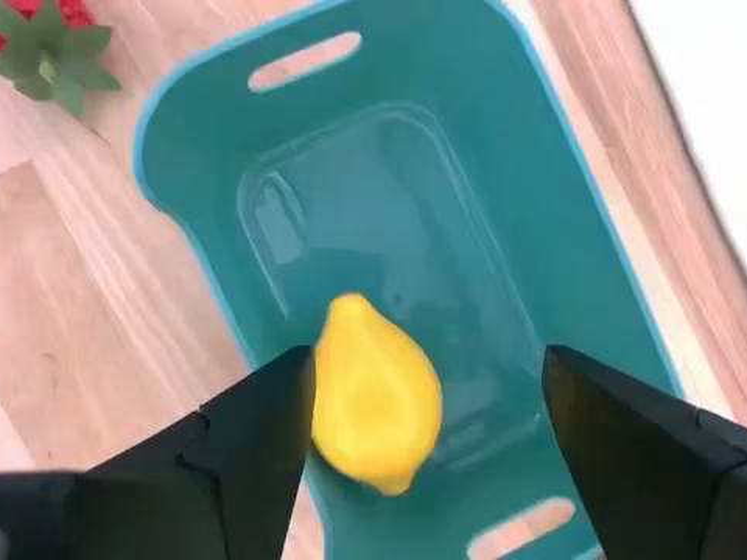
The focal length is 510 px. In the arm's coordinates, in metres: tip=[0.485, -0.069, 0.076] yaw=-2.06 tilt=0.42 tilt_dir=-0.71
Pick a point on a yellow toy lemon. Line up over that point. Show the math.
Yellow toy lemon: pixel (378, 402)
Going straight down, the gripper lands at: (412, 358)
Error right in the image ≈ -0.011 m
Error up in the image ≈ -0.011 m
Image right, in the arm's axes = (cos(yaw), sin(yaw)) = (cos(-2.06), sin(-2.06)) = (-0.470, -0.883)
Image up, in the arm's axes = (-sin(yaw), cos(yaw)) = (0.883, -0.470)
Move = error right × image right + error up × image up = -0.011 × (-0.470, -0.883) + (-0.011) × (0.883, -0.470) = (-0.005, 0.015) m
Target = tip + move = (0.485, -0.069) + (-0.005, 0.015) = (0.480, -0.054) m
Length of the move = √((-0.005)² + 0.015²) = 0.016 m
Already lined up (within 0.02 m)? 0.016 < 0.02, so yes
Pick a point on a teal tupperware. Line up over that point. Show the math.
Teal tupperware: pixel (382, 179)
Going straight down, the gripper lands at: (412, 358)
Error right in the image ≈ -0.006 m
Error up in the image ≈ 0.061 m
Image right, in the arm's axes = (cos(yaw), sin(yaw)) = (cos(-2.06), sin(-2.06)) = (-0.470, -0.883)
Image up, in the arm's axes = (-sin(yaw), cos(yaw)) = (0.883, -0.470)
Move = error right × image right + error up × image up = -0.006 × (-0.470, -0.883) + 0.061 × (0.883, -0.470) = (0.057, -0.023) m
Target = tip + move = (0.485, -0.069) + (0.057, -0.023) = (0.542, -0.092) m
Length of the move = √(0.057² + (-0.023)²) = 0.061 m
Already lined up (within 0.02 m)? 0.061 ≥ 0.02, so no
